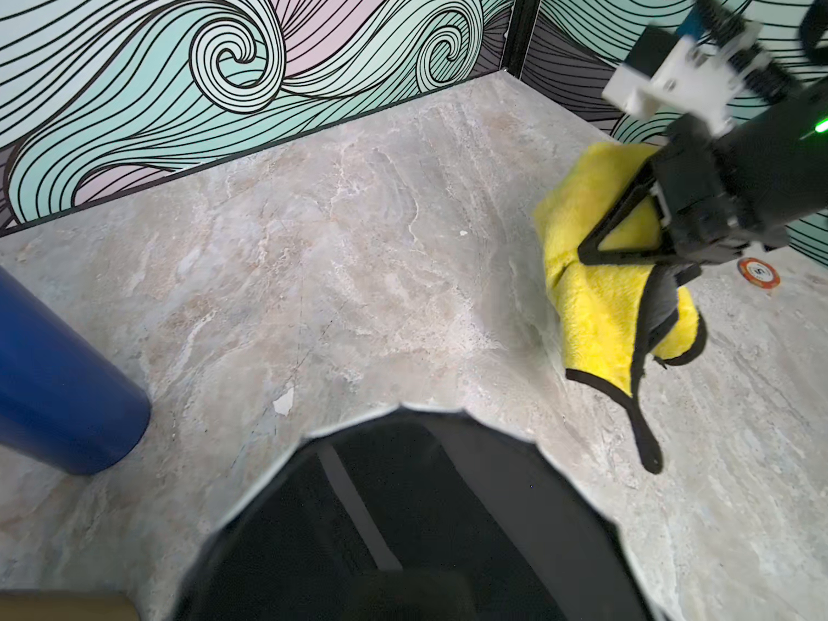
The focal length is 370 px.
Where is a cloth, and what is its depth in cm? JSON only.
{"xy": [627, 312], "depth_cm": 24.9}
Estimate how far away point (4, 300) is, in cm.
17.3
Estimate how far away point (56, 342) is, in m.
0.20
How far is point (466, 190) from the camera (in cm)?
46.6
